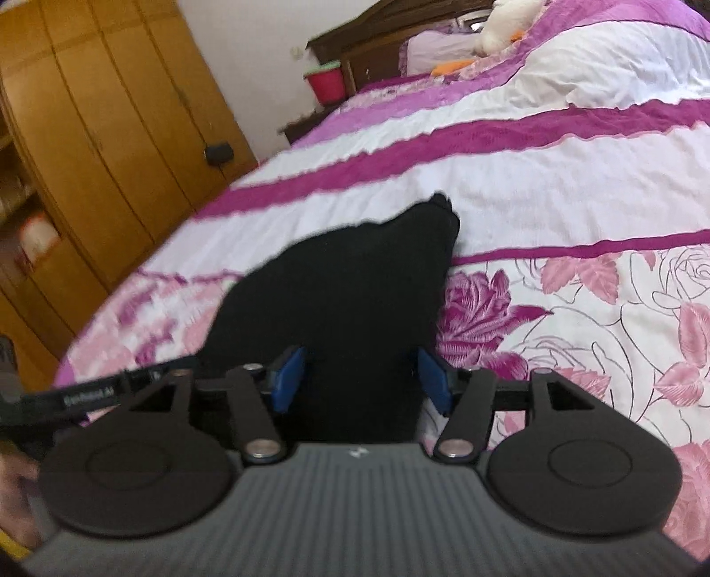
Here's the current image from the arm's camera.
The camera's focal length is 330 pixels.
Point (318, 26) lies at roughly 175.6 cm from the camera.
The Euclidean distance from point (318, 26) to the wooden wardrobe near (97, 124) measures 156.3 cm.
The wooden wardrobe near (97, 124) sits 137.3 cm from the camera.
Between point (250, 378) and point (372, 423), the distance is 7.2 cm.
